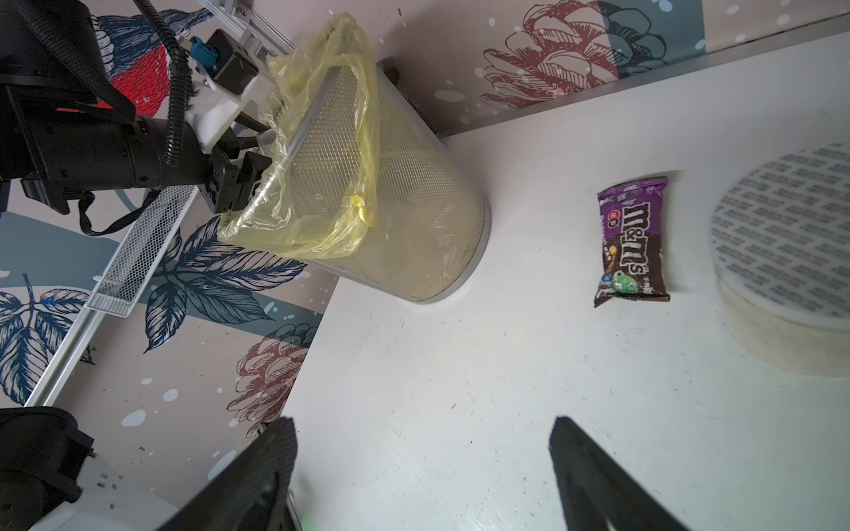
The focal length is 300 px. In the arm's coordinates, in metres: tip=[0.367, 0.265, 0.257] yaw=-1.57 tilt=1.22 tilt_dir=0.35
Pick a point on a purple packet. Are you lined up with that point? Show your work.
Purple packet: pixel (630, 202)
Where the gripper would land, going straight down: (629, 469)
Offset right in the picture ≈ 0.080 m
Offset up in the picture ≈ 0.207 m
Picture right, in the arm's axes = (cos(yaw), sin(yaw)) = (cos(-1.57), sin(-1.57)) = (0.001, -1.000)
Picture up, in the arm's axes = (-sin(yaw), cos(yaw)) = (1.000, 0.001)
Move = offset right × picture right + offset up × picture up = 0.080 × (0.001, -1.000) + 0.207 × (1.000, 0.001) = (0.207, -0.080) m
New position = tip + move = (0.367, 0.265) + (0.207, -0.080) = (0.574, 0.185) m
Length of the move = √(0.207² + (-0.080)²) = 0.222 m
Lined up (within 0.02 m)? 0.222 ≥ 0.02, so no
